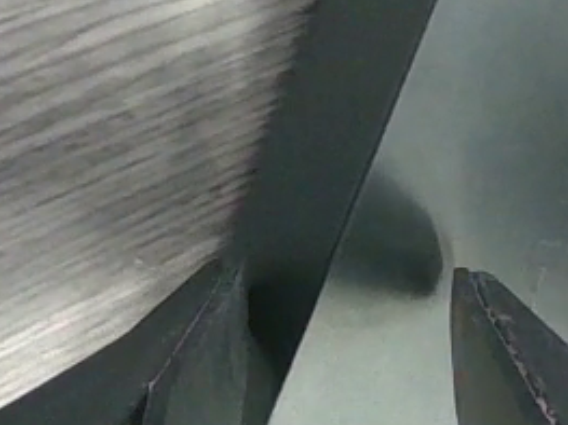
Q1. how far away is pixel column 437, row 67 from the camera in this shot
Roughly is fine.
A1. The depth is 5 inches.

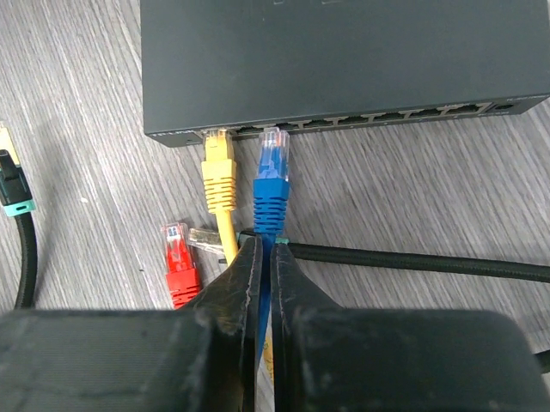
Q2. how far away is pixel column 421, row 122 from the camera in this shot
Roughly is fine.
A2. The depth is 6 inches.

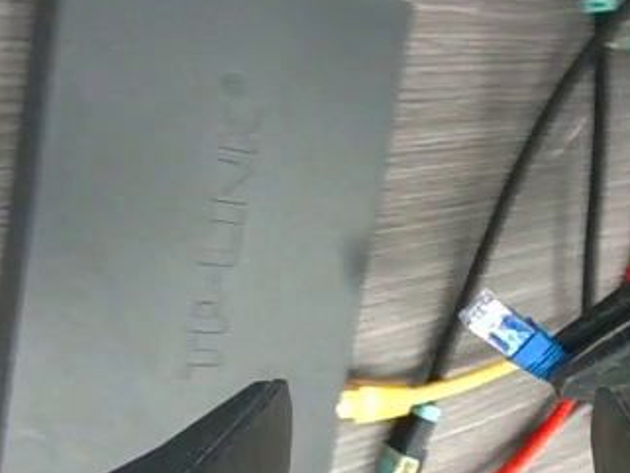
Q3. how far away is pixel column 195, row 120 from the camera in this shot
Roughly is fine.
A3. The depth is 9 inches.

